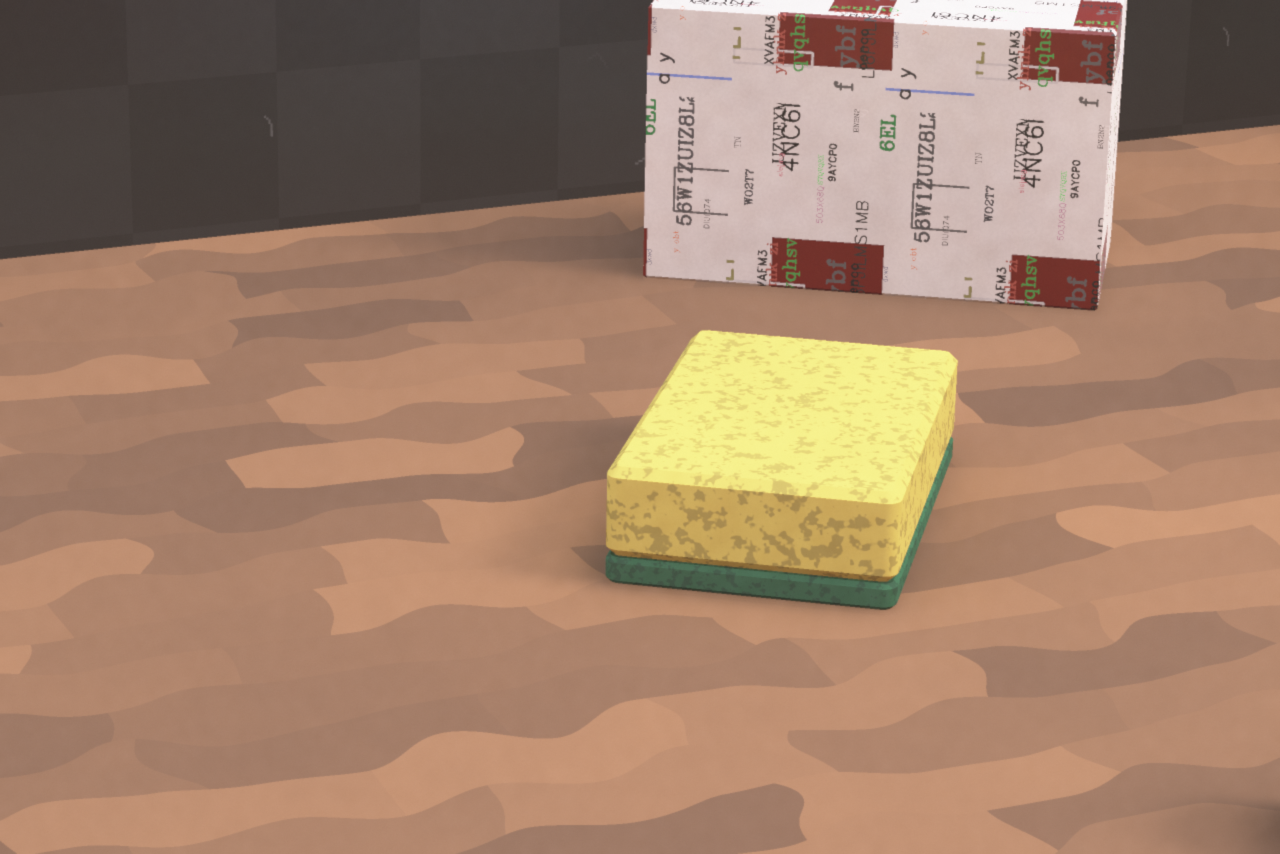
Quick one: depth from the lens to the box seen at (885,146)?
926 mm
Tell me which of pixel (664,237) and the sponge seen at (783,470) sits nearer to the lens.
the sponge seen at (783,470)
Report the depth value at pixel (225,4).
1077 mm
